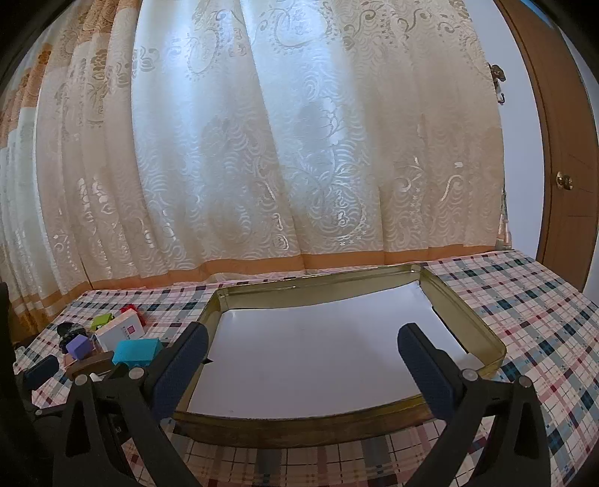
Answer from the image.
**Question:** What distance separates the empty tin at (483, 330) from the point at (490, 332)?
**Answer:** approx 11 millimetres

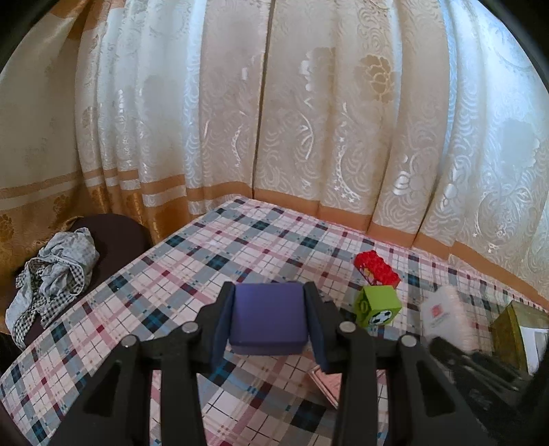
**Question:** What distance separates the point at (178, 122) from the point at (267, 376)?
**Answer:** approx 476 millimetres

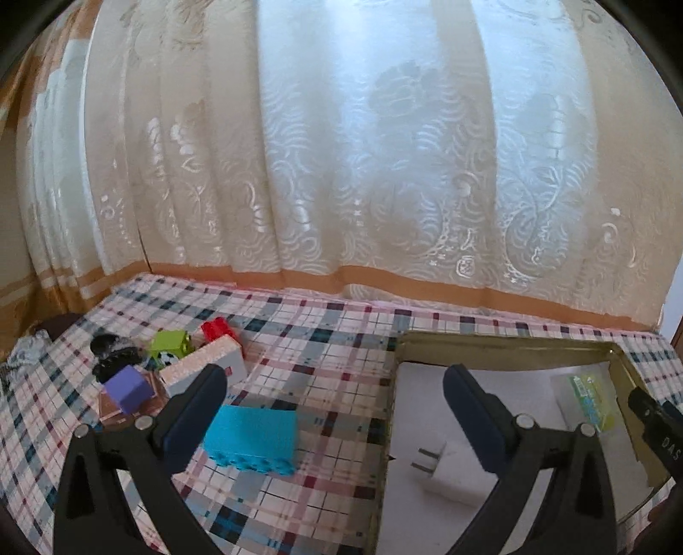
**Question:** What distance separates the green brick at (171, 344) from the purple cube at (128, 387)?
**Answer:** approx 71 millimetres

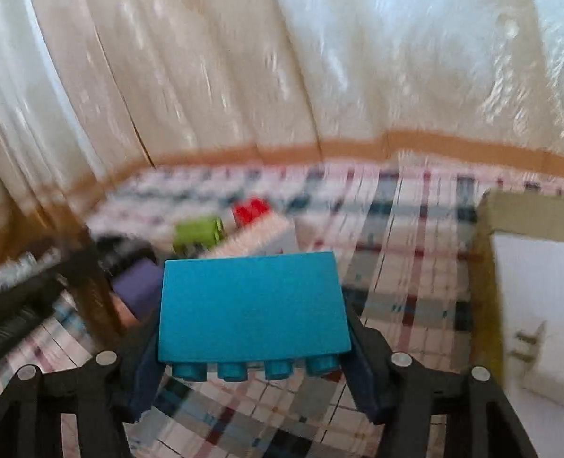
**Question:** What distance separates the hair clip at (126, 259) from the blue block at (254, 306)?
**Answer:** approx 211 millimetres

